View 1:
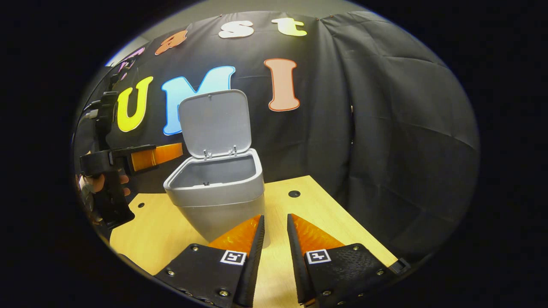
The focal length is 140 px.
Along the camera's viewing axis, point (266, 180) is 0.699 m out.
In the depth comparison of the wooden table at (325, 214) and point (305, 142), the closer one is the wooden table at (325, 214).
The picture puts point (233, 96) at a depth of 0.302 m.
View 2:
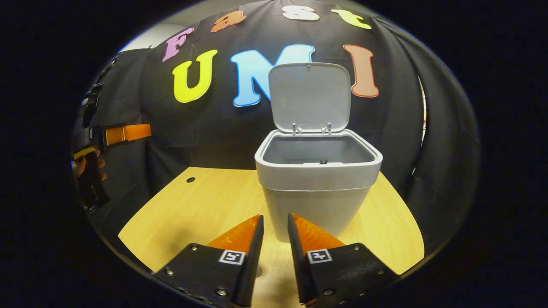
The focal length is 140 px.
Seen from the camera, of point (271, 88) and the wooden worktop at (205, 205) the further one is the wooden worktop at (205, 205).
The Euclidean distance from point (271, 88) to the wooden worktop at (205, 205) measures 0.503 m.
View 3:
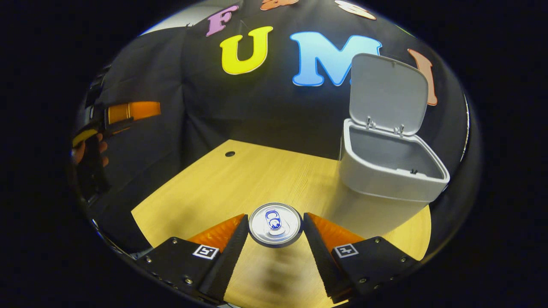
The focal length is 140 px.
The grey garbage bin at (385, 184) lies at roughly 0.133 m from the camera.
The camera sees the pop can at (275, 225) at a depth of 0.113 m.
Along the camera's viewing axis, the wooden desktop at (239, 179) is 0.512 m out.
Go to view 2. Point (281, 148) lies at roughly 0.365 m from the camera.
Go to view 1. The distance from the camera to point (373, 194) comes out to 0.534 m.
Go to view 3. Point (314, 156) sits 0.609 m from the camera.
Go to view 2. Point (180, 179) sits 0.633 m from the camera.
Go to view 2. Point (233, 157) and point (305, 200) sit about 0.527 m from each other.
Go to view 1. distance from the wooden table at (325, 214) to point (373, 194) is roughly 0.326 m
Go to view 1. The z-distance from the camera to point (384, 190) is 0.476 m.
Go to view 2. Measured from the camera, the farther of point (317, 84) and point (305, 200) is point (317, 84).
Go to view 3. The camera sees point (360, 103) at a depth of 0.232 m.
